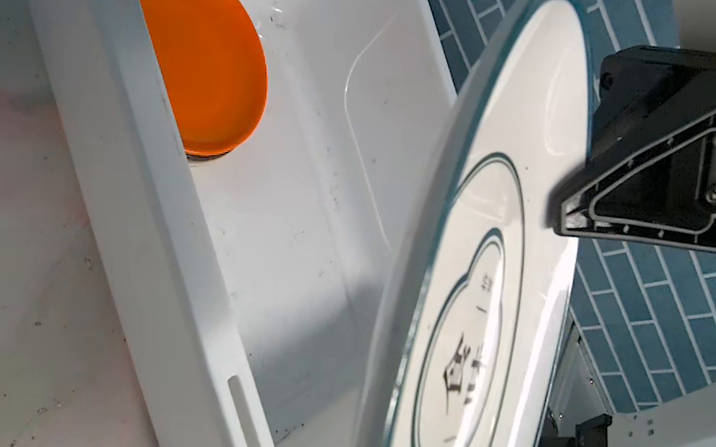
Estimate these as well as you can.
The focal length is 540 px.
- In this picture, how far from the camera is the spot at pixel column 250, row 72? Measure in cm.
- 44.8 cm
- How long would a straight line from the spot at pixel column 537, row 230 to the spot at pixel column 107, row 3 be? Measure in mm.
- 204 mm
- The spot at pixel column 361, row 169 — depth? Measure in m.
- 0.546 m
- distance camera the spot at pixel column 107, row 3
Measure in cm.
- 23.8 cm
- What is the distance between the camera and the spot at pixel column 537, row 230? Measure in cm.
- 17.9 cm
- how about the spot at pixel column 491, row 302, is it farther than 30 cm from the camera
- no
